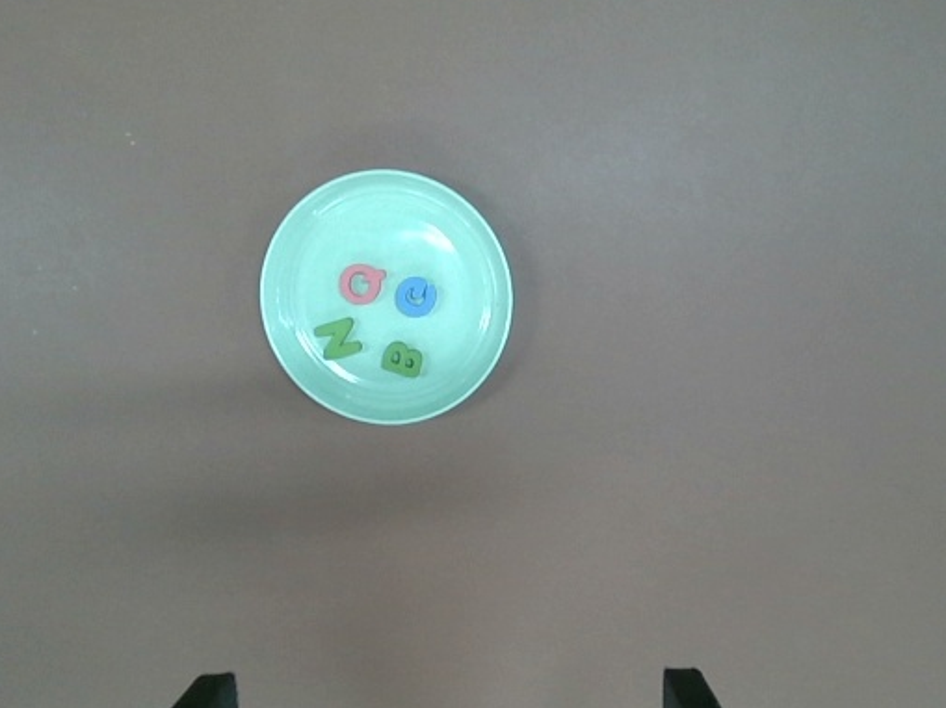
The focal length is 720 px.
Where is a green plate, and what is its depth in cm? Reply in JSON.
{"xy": [385, 288], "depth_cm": 58.5}
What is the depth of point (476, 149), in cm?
56.4
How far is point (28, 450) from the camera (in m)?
0.62
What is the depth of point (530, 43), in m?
0.55
